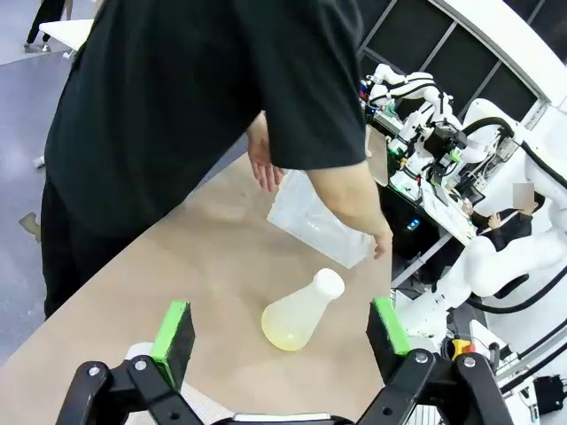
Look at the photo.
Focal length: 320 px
Using depth, how far is the point at column 312, row 50 from the flask at column 301, row 310?
A) 0.18 metres B) 0.40 metres

B)

Which is more close to camera, the point at column 332, row 370 or the point at column 312, row 50?
A) the point at column 312, row 50 B) the point at column 332, row 370

A)

Guess how far the flask at column 301, row 310 is from the lens.
A) 0.52 metres B) 1.13 metres

A)

how much behind the point at column 200, row 254 is the point at column 553, row 301
A) 2.74 metres B) 1.39 metres

B)

